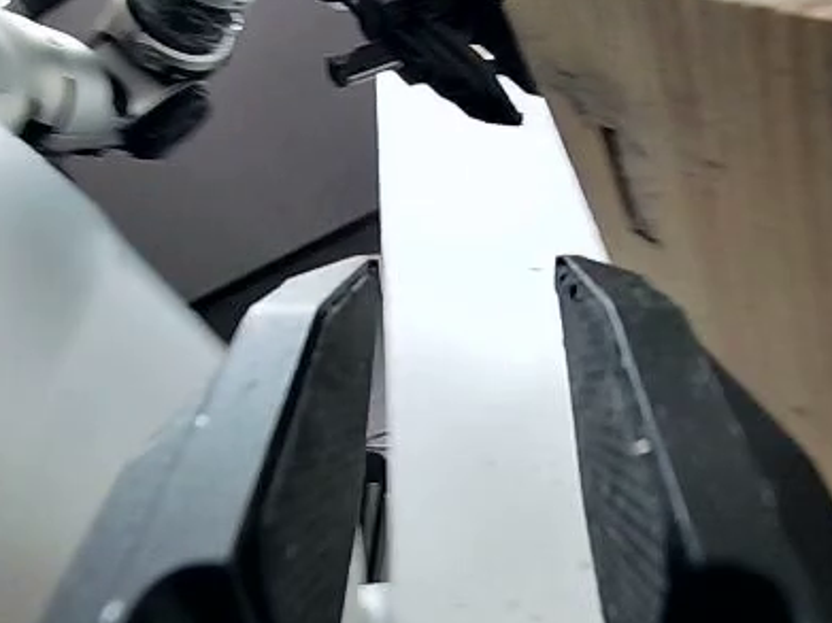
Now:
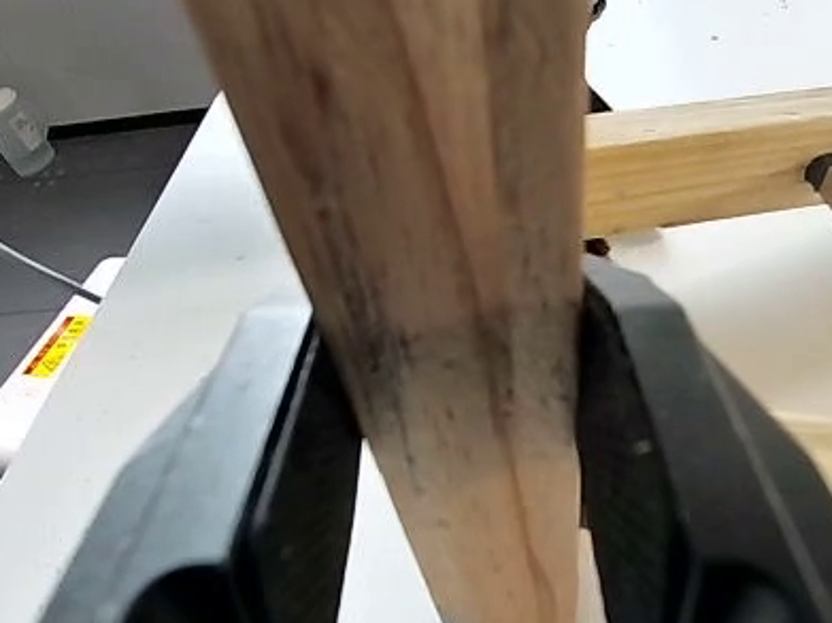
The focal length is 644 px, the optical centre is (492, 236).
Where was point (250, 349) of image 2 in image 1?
on the gripper
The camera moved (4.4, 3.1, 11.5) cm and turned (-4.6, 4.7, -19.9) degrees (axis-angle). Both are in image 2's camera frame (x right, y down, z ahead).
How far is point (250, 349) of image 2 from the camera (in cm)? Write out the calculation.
In image 1: it moves with the camera, so can't triangulate
Depth by eye ≈ 7.5 cm
